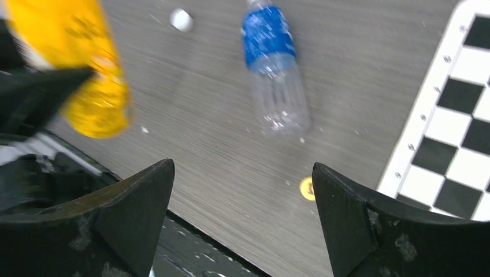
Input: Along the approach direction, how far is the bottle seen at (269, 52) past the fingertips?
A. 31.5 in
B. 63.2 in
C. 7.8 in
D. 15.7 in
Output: C. 7.8 in
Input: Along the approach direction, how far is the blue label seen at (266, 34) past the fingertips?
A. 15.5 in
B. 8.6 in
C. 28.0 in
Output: B. 8.6 in
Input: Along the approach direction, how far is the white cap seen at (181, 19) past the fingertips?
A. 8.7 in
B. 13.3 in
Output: B. 13.3 in
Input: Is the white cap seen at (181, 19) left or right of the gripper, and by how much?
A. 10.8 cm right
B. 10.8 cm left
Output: B. 10.8 cm left
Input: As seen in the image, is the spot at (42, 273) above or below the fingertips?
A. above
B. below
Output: B. below
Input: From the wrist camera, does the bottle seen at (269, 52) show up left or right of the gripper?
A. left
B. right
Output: B. right
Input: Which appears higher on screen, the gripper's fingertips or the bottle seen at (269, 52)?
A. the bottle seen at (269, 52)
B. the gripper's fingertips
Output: A. the bottle seen at (269, 52)
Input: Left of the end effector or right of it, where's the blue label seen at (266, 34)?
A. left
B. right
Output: B. right
